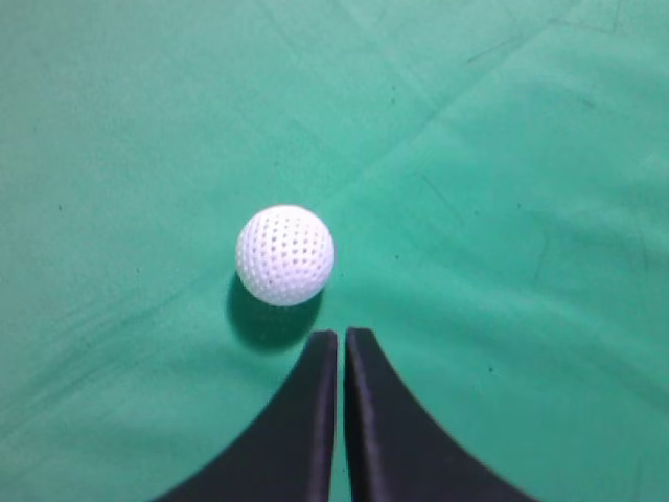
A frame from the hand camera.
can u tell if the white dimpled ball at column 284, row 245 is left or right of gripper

Left, judging by the image.

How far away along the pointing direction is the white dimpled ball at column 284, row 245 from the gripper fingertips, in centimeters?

Roughly 7.7 cm.

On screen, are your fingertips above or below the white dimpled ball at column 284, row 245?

The fingertips appear below the white dimpled ball at column 284, row 245 in the camera image.

